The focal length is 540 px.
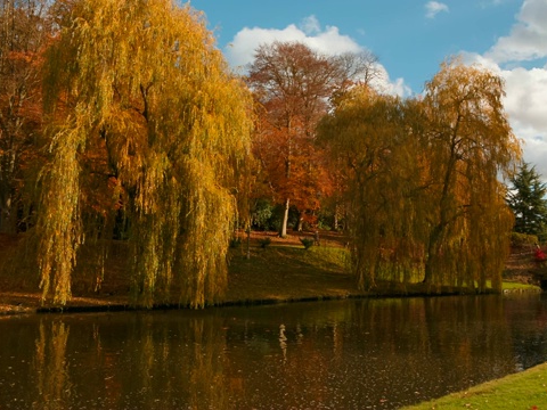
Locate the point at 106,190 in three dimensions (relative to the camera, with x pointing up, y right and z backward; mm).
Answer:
(584, -6817, -22572)

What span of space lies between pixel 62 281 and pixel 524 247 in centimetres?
3752

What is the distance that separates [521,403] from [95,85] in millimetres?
17916

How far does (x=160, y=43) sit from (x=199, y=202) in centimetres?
644

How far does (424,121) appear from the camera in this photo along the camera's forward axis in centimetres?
3012

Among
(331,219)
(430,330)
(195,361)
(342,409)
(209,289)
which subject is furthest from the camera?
(331,219)

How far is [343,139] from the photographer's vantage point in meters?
28.9

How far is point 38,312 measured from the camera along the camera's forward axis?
20.6 meters

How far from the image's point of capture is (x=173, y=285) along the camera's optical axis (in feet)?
76.1

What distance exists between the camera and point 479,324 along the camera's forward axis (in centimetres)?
1942

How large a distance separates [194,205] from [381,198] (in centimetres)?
1172

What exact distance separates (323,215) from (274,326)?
26.7 meters

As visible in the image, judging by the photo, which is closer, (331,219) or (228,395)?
(228,395)

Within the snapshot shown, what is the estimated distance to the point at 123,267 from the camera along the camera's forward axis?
26.6m

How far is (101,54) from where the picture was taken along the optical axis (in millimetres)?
20588

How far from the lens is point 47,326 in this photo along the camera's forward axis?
58.6ft

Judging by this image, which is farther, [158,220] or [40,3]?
[40,3]

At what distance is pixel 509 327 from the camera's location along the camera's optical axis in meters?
18.7

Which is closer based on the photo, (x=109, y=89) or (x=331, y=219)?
(x=109, y=89)

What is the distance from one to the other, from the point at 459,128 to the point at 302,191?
33.9 ft

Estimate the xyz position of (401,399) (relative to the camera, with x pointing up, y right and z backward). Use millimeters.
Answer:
(-3518, 2321, -9649)

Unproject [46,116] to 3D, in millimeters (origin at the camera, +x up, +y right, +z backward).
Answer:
(3373, -8657, -21182)

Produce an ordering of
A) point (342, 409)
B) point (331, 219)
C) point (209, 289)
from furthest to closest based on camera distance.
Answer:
point (331, 219), point (209, 289), point (342, 409)
